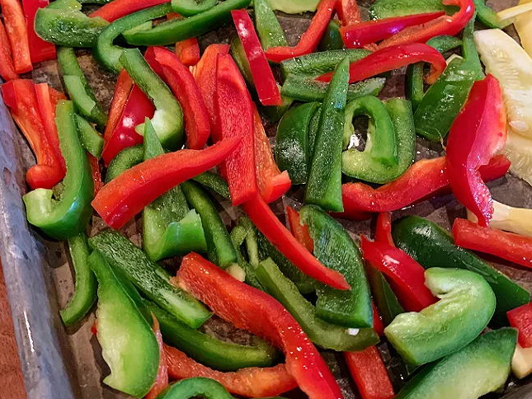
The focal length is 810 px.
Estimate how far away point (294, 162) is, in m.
0.385
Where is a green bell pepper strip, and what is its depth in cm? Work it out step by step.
Position in the image: (329, 145)
Edges: (322, 208), (341, 61)
Size in pixels = √((341 − 322)² + (208 − 61)²) = 148 px
True size ≈ 6.9 cm
Distance from the camera = focal length × true size ÷ size in pixels = 810 × 6.9 ÷ 148 = 37.8 cm
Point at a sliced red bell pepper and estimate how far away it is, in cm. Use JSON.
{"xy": [272, 331], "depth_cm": 32.9}
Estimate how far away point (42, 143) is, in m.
0.387
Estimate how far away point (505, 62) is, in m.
0.447
